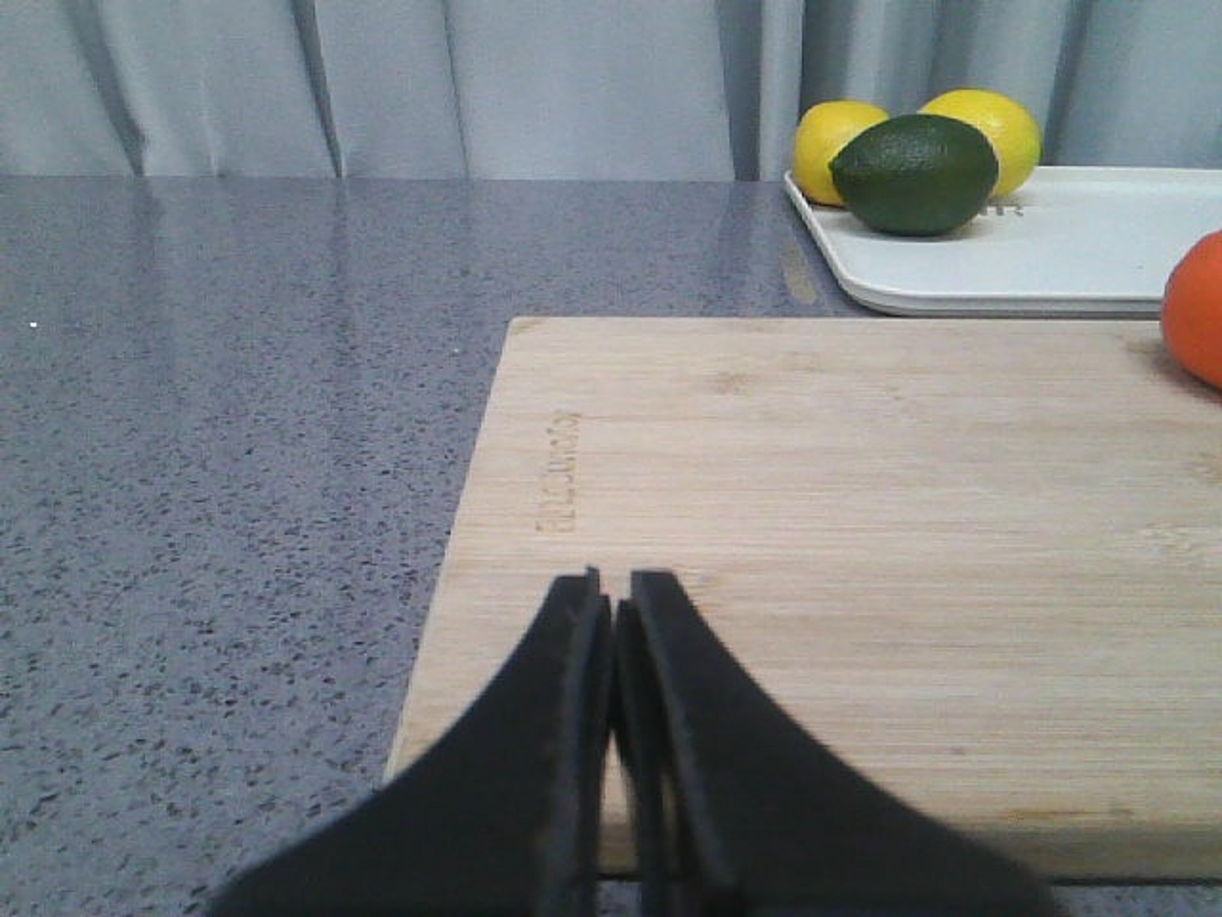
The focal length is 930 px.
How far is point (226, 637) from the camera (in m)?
0.227
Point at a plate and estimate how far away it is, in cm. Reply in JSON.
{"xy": [1083, 243], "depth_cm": 52.0}
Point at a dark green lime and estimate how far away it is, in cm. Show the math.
Location: (919, 172)
Edges: (833, 174), (997, 174)
Size in the image = 997 - 833 = 164 px
Real size: about 8.4 cm
Depth = focal length * real size / size in the image = 930 * 8.4 / 164 = 47.6 cm
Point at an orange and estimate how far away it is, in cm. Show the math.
Location: (1194, 285)
Edges: (1191, 247), (1191, 373)
Size in the image = 373 - 247 = 126 px
Real size: about 4.3 cm
Depth = focal length * real size / size in the image = 930 * 4.3 / 126 = 31.7 cm
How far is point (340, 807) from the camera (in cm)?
18.1
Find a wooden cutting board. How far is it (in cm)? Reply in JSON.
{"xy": [944, 530], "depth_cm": 24.1}
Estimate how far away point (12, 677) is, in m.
0.215
